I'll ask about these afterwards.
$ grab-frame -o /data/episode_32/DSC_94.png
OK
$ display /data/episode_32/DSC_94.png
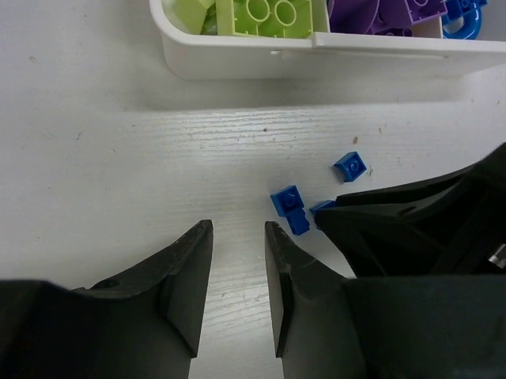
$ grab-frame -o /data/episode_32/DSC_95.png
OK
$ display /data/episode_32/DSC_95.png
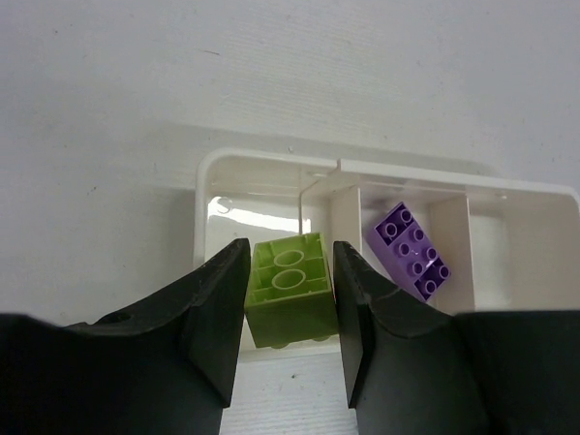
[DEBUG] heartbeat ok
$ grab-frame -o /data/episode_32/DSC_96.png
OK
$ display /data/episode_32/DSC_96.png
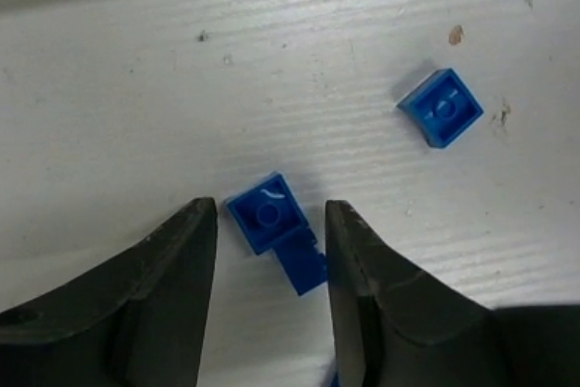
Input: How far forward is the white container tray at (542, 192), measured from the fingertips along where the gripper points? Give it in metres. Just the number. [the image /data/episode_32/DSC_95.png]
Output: 0.091
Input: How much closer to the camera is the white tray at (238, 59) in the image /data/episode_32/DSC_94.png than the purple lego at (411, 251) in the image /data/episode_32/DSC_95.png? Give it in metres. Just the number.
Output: 0.096
